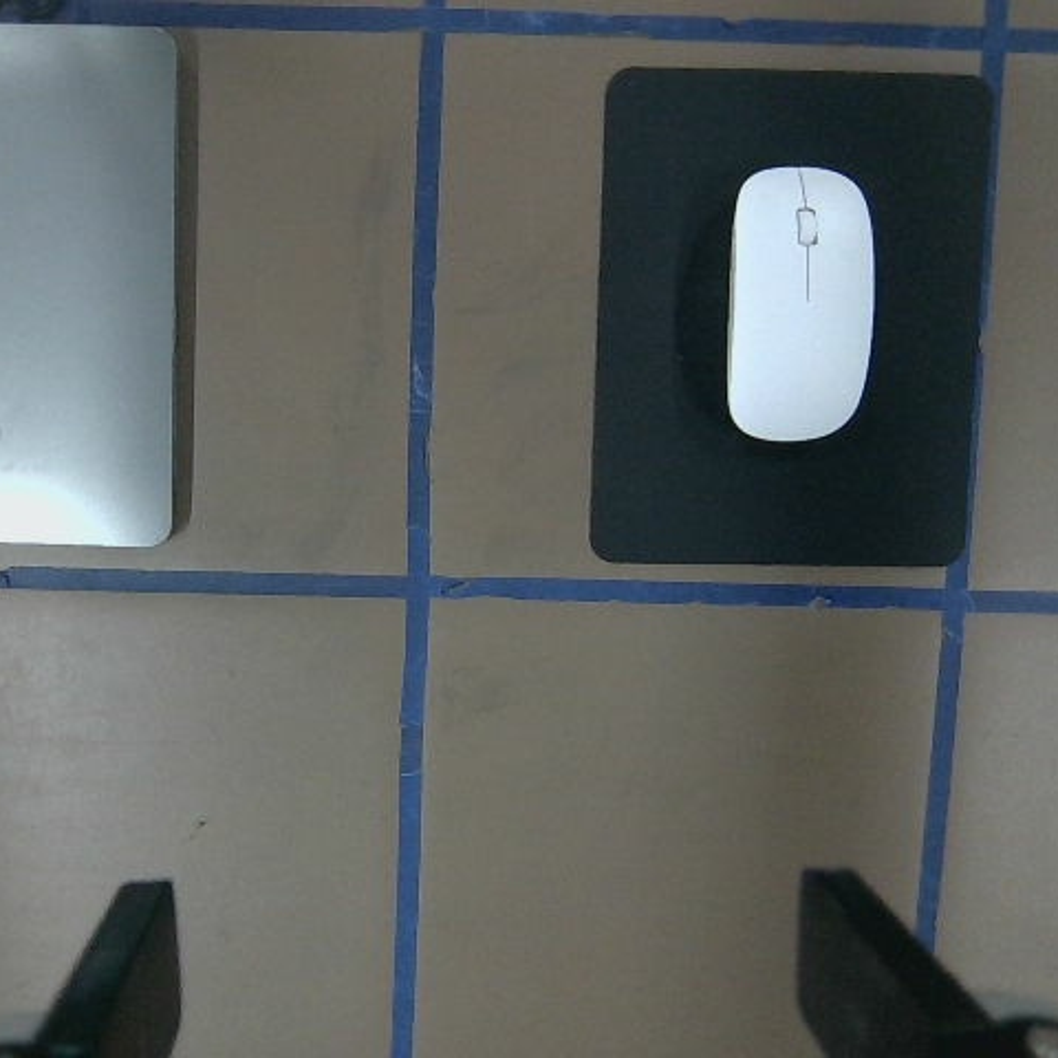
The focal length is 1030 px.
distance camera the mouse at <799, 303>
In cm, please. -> That's 41.0 cm.
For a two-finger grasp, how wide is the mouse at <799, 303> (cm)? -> I'd say 5.8 cm.
